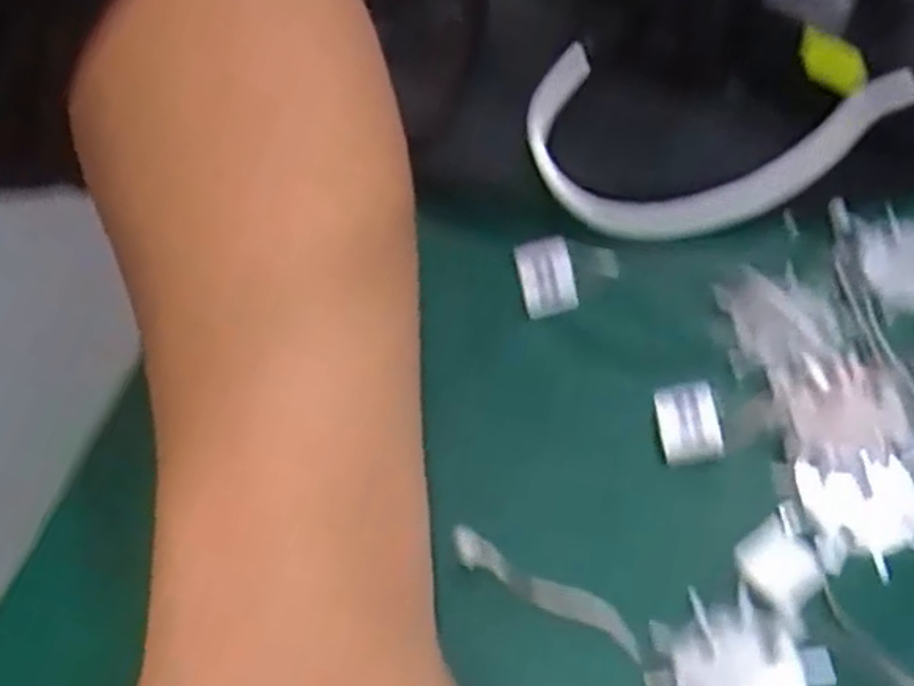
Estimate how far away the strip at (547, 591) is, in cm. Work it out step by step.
Edges: (451, 539), (639, 644)
Real span ≈ 5.2 cm
Span in the image = √((639 - 451)² + (644 - 539)²) = 215 px
Focal length ≈ 960 px
Depth = focal length × real span / span in the image = 960 × 5.2 / 215 = 23.2 cm
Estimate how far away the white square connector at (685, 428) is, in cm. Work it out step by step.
Edges: (680, 384), (694, 463)
Real span ≈ 2.1 cm
Span in the image = √((694 - 680)² + (463 - 384)²) = 80 px
Depth = focal length × real span / span in the image = 960 × 2.1 / 80 = 25.2 cm
